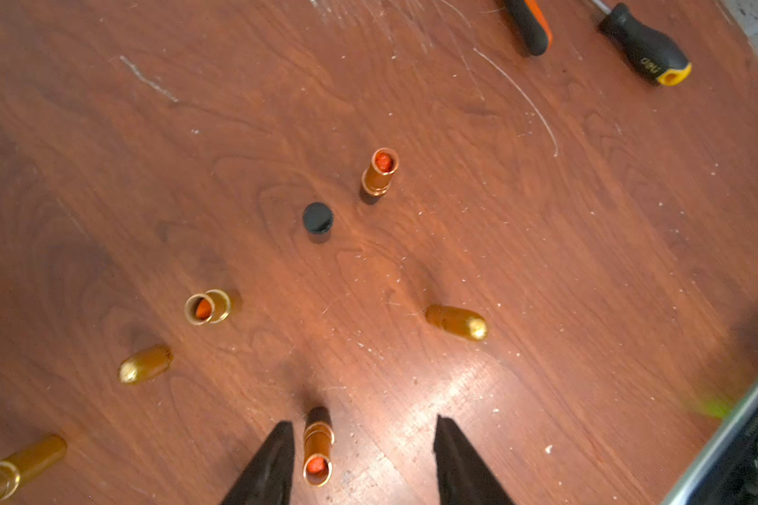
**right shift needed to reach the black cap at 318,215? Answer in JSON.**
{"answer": false}

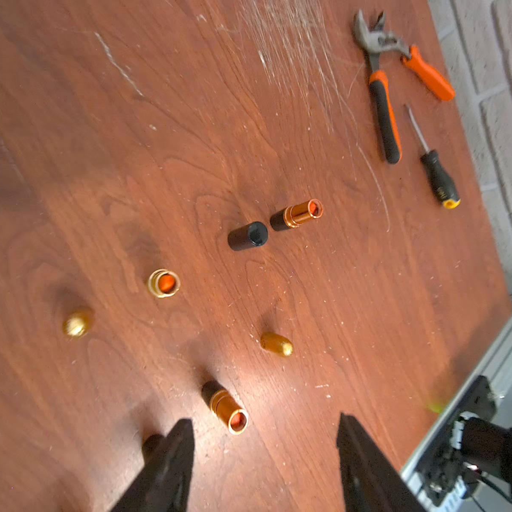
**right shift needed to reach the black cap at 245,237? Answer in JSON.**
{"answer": false}

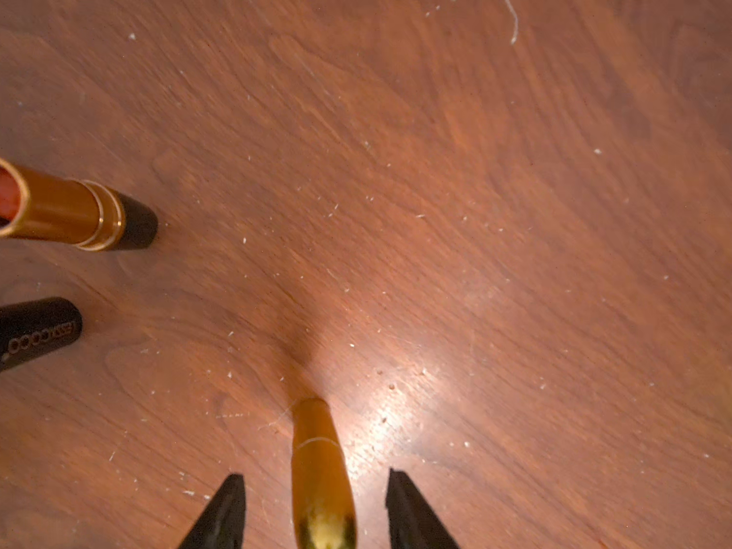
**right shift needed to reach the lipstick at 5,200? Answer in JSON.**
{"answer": false}

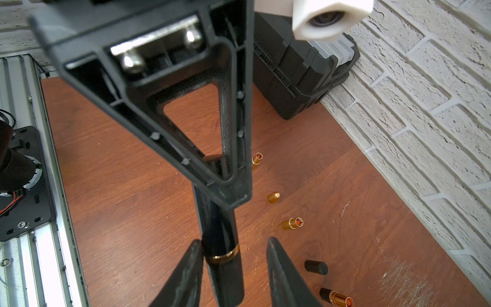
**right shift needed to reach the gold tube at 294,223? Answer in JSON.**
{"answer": true}

